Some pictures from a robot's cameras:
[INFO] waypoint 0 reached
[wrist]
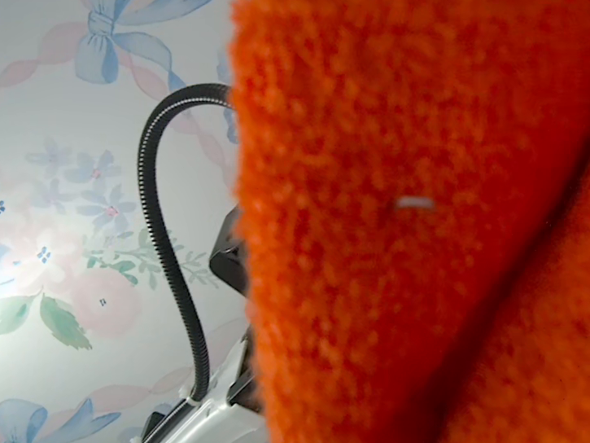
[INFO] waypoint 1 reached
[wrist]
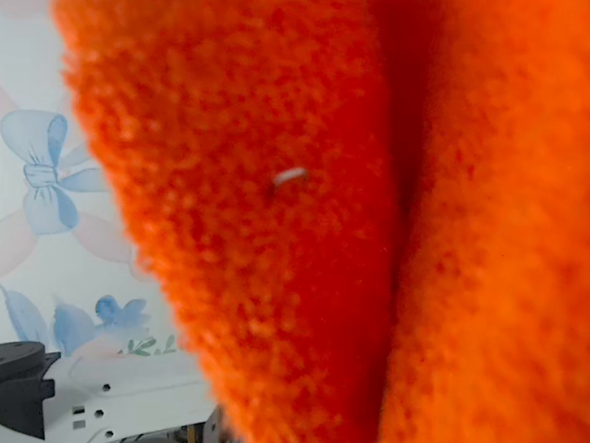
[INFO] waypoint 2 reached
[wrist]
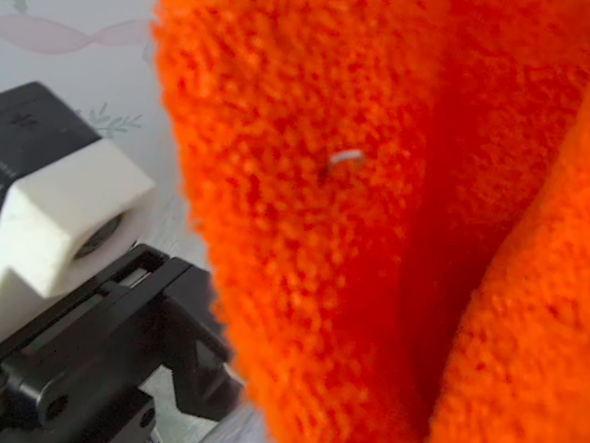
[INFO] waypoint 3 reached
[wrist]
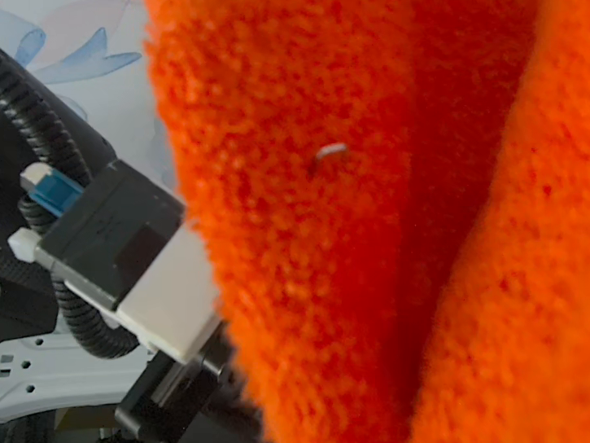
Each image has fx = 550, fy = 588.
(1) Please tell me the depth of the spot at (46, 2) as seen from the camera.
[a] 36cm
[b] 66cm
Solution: b
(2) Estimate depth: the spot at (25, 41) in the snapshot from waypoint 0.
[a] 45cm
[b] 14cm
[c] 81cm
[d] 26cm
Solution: c
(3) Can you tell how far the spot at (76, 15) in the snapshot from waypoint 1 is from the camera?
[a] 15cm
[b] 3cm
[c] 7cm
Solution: c
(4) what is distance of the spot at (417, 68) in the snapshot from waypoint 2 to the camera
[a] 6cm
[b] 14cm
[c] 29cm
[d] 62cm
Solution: a
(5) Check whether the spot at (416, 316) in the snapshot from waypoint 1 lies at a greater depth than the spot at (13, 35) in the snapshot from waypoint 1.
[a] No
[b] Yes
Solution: a
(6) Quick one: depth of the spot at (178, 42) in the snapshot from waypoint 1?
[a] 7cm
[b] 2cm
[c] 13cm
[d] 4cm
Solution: a
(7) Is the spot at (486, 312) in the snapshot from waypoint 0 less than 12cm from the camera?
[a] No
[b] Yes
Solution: b
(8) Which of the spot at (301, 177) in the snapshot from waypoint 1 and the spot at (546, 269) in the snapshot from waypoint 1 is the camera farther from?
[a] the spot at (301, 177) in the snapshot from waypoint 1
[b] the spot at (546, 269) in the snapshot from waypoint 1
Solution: a
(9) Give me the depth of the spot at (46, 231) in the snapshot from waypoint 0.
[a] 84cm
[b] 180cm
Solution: a
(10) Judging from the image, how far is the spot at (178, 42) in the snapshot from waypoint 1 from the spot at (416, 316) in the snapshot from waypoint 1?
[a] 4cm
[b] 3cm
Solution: a
